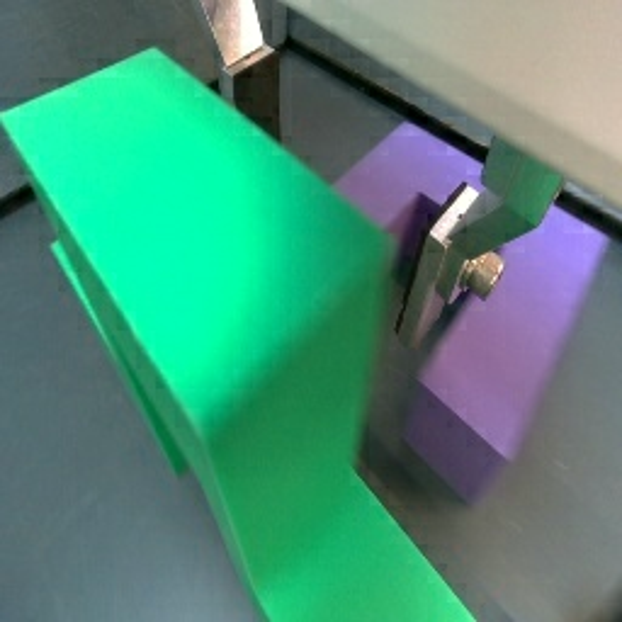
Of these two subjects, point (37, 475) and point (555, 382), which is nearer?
point (37, 475)

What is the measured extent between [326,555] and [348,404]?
30 millimetres

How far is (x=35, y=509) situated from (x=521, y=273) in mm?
187

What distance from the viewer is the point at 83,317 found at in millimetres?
171

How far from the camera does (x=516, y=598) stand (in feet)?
0.385

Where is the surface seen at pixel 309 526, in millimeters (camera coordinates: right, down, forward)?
(1, 35, 84)

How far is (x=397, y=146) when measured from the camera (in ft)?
0.607

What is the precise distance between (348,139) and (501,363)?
157mm

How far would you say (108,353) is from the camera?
16.1 centimetres

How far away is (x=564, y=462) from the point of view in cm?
13.9

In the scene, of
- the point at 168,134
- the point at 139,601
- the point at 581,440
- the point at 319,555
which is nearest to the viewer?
the point at 168,134

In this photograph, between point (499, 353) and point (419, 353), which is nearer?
point (499, 353)

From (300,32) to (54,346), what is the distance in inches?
9.61

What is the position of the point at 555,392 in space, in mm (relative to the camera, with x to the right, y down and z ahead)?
(103, 24, 154)

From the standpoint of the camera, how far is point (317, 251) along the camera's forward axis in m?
0.048

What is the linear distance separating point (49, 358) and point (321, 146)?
17.1cm

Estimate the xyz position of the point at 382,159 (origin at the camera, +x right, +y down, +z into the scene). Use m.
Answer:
(0.037, -0.055, 0.180)

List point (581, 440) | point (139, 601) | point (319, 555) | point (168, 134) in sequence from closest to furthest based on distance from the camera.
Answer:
1. point (168, 134)
2. point (319, 555)
3. point (139, 601)
4. point (581, 440)

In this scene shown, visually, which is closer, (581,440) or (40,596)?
(40,596)

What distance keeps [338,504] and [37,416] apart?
126 mm

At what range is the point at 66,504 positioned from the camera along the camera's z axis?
0.130 m

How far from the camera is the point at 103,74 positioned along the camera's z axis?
7.1 centimetres

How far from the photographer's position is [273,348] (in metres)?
0.042
